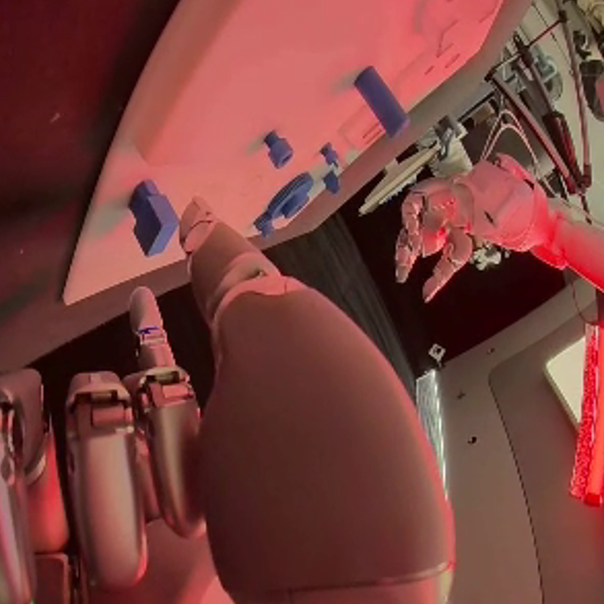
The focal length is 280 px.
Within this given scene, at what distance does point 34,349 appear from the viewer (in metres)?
0.153

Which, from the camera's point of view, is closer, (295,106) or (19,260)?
(19,260)

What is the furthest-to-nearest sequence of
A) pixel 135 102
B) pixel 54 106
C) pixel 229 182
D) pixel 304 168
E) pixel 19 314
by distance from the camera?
pixel 304 168 > pixel 229 182 > pixel 19 314 > pixel 135 102 > pixel 54 106

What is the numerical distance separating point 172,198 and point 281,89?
0.083 m

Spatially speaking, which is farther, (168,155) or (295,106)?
(295,106)

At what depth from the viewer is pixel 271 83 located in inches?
4.33

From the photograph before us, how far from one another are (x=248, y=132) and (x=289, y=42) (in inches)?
1.84

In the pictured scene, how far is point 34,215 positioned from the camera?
3.10 inches

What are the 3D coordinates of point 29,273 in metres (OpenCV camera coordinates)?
(-0.138, -0.017, 0.098)

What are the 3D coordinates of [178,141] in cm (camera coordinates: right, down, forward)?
(-4.5, -5.2, 9.6)

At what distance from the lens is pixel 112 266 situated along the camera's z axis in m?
0.162

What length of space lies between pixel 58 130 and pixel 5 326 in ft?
0.397

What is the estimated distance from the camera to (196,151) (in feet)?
0.364

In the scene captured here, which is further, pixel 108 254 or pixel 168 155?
pixel 108 254

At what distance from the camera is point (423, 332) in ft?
9.601

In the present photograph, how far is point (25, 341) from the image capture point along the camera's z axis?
135 mm

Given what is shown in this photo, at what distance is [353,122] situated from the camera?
0.257 meters

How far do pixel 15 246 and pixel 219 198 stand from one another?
14.6 centimetres

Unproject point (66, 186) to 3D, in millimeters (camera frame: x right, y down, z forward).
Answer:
(-94, -43, 85)

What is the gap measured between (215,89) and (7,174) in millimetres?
79

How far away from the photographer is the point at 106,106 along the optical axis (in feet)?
0.249

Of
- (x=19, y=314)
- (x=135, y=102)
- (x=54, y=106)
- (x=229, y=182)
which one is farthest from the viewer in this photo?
(x=229, y=182)
